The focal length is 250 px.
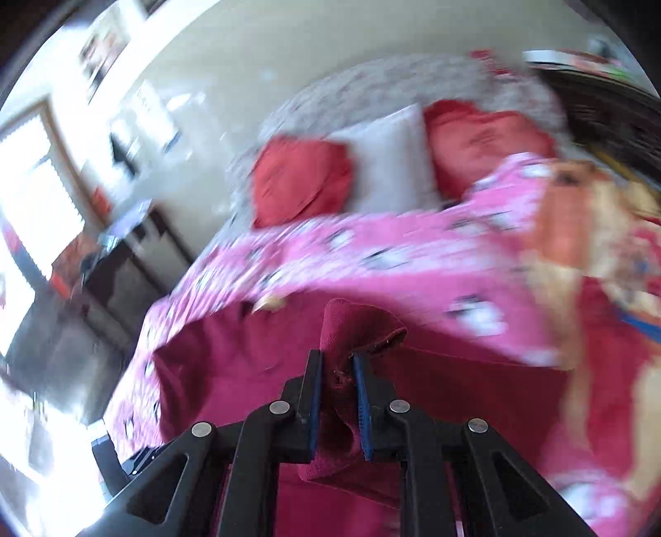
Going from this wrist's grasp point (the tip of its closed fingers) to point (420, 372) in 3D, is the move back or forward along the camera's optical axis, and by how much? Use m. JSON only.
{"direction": "forward", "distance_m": 0.073}

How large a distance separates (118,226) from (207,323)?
1766mm

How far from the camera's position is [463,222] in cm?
31.4

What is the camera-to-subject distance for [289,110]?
2.420ft

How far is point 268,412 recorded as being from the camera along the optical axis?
75 mm

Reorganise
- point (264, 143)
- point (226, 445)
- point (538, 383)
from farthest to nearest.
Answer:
point (264, 143)
point (538, 383)
point (226, 445)

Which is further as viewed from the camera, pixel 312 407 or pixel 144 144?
pixel 144 144

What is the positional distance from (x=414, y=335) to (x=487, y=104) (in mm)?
814

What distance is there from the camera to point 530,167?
0.875 feet

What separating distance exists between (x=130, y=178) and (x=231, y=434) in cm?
214.1

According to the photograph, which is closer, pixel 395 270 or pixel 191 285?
pixel 395 270

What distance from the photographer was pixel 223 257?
51.4 centimetres

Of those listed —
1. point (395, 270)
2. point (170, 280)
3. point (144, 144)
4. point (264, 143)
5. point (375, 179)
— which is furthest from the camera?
point (170, 280)

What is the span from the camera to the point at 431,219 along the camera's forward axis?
33.7cm

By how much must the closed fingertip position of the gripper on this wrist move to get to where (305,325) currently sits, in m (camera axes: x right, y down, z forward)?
(-0.031, -0.001, 0.149)

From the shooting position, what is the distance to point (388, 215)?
0.384m

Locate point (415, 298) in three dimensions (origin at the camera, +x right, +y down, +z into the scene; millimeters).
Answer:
(87, 5, 258)

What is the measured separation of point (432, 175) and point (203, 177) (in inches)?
51.34

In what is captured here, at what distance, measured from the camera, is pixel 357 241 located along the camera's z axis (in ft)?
1.209

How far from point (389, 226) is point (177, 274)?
7.349ft

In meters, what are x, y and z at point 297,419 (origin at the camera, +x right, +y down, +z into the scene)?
(-0.011, 0.042, 0.076)

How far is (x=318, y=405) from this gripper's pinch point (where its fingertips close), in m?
0.047

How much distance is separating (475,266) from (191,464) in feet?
0.916

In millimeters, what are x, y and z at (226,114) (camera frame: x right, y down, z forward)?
(-533, -898, 970)

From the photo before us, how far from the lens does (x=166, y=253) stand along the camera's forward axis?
6.019ft

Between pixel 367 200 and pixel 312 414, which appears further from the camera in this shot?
pixel 367 200

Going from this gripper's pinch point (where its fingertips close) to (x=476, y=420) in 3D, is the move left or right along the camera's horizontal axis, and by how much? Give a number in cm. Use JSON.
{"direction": "right", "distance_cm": 4.6}
